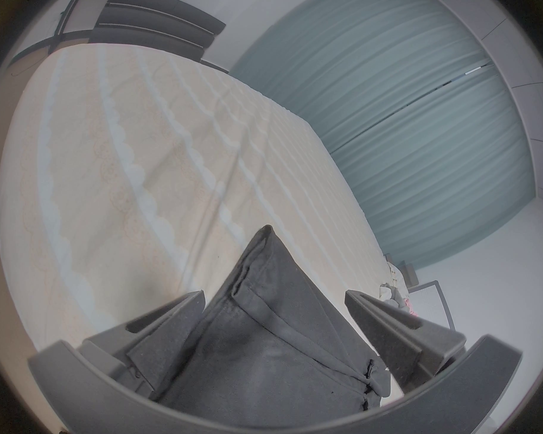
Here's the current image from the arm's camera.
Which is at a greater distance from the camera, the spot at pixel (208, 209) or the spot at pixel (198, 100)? The spot at pixel (198, 100)
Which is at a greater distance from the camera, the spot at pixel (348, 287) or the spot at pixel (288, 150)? The spot at pixel (288, 150)
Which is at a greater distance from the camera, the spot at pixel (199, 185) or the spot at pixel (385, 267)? The spot at pixel (385, 267)
